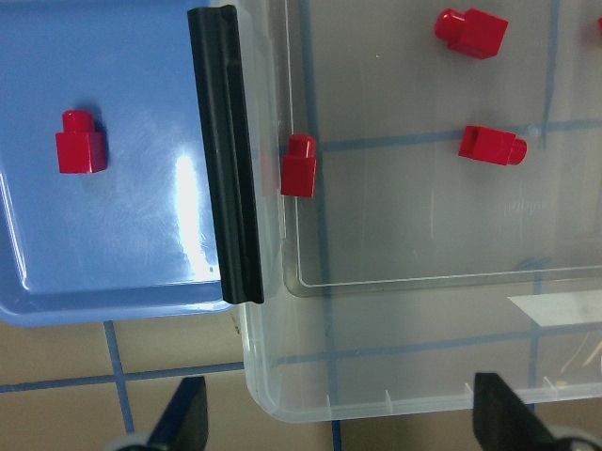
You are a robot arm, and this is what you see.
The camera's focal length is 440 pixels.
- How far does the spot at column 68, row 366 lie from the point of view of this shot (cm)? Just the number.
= 48.6
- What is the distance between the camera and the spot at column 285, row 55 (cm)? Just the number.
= 41.5
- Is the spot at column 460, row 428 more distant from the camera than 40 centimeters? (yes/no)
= Yes
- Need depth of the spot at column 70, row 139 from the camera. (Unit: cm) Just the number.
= 39.4
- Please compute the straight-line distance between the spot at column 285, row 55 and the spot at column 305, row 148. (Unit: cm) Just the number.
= 9.3
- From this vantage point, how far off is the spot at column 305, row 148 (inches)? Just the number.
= 16.0
